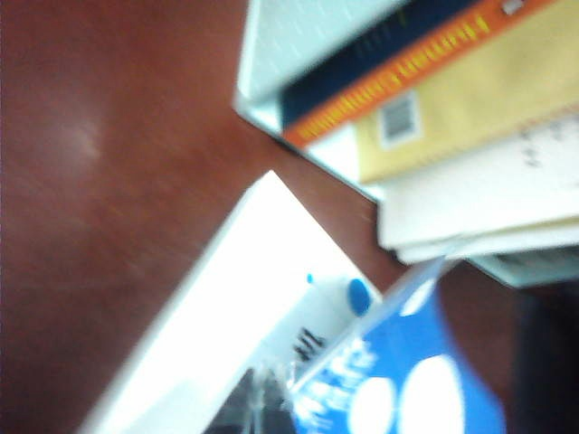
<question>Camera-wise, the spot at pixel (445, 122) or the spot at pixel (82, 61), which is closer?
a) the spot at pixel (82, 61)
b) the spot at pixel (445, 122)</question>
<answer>a)</answer>
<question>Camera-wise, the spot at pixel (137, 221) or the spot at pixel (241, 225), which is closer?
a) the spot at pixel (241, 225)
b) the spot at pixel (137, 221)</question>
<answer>b)</answer>
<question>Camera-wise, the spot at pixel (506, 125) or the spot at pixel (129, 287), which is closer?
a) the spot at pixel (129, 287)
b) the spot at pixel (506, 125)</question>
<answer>a)</answer>
